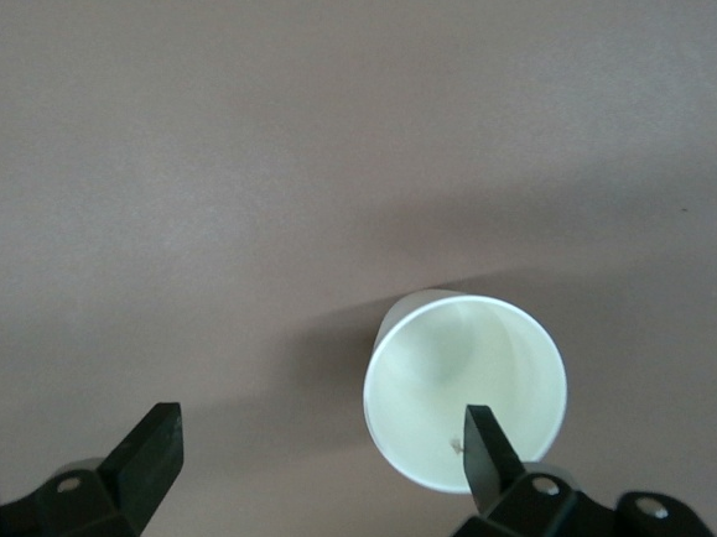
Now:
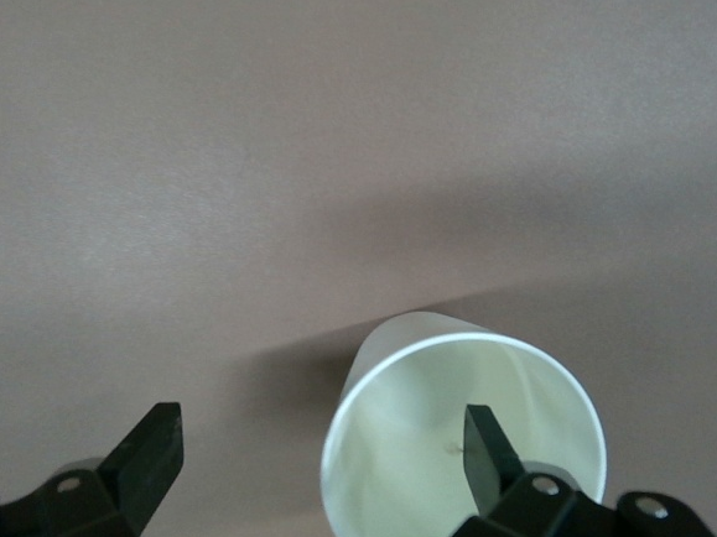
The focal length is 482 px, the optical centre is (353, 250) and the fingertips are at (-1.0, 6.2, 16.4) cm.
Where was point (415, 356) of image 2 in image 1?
[428, 321]
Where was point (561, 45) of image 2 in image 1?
[549, 78]
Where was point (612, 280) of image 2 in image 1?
[587, 267]
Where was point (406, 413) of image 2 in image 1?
[421, 372]
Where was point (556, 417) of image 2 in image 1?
[535, 368]
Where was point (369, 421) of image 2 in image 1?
[392, 375]
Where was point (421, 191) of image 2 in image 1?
[435, 193]
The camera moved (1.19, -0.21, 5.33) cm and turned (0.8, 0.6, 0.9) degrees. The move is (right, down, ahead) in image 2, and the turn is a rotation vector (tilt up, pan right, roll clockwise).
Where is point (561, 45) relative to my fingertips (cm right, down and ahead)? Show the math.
Same point in image 1: (549, 78)
Lens distortion: small
Corrected for the turn = (549, 78) rotated by (-0.8, -0.6, -0.9) degrees = (540, 83)
Shift in y = 83 - 45 = 38 px
Pixels from centre = 83 - 250 = -167 px
Depth = (focal length * move down - pixels from centre * move ahead) / shift = (482 * (-0.21) - (-167) * 5.33) / 38 = (-101.22 - (-890.11)) / 38 = 788.89 / 38 = 20.8 cm
Right of the camera: about 9.1 cm
Down from the camera: about -9.0 cm
From the fingertips = (right, down, depth) - fingertips = (9.1, -9.0, 20.8) - (-1.0, 6.2, 16.4) = (10.1, -15.2, 4.4) cm
Would the fingertips close on that exact spot? no
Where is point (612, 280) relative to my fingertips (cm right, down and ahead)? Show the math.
Same point in image 1: (587, 267)
Lens distortion: small
Corrected for the turn = (587, 267) rotated by (-0.8, -0.6, -0.9) degrees = (581, 270)
Shift in x = 581 - 612 = -31 px
Pixels from centre = 581 - 353 = 228 px
Depth = (focal length * move right - pixels from centre * move ahead) / shift = (482 * 1.19 - 228 * 5.33) / (-31) = (573.58 - 1215.24) / (-31) = -641.66 / (-31) = 20.7 cm
Right of the camera = (x - centre x) * depth / focal length = (612 - 353) * 20.7 / 482 = 11.1 cm
Down from the camera = (y - centre y) * depth / focal length = (280 - 250) * 20.7 / 482 = 1.3 cm
From the fingertips = (right, down, depth) - fingertips = (11.1, 1.3, 20.7) - (-1.0, 6.2, 16.4) = (12.1, -4.9, 4.3) cm
Would the fingertips close on that exact spot? no
